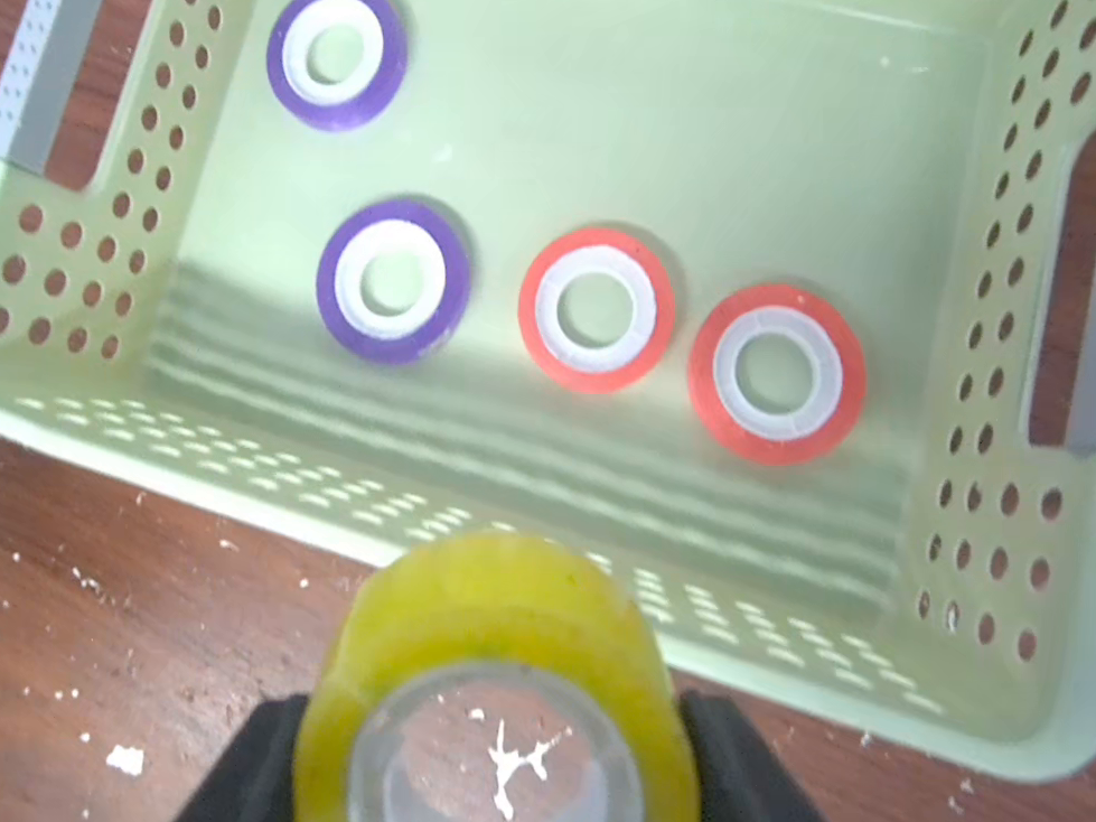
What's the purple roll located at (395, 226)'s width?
Just about 0.057 meters.

